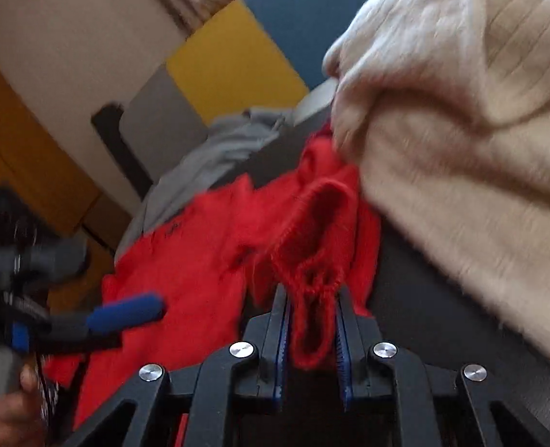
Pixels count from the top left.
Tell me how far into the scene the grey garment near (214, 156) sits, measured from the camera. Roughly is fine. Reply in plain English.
Roughly 87 cm from the viewpoint.
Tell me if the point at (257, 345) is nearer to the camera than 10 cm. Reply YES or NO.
YES
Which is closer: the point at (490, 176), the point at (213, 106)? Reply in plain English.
It's the point at (490, 176).
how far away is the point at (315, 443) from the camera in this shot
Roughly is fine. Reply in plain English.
14 cm.
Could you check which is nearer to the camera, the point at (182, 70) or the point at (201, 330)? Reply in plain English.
It's the point at (201, 330).
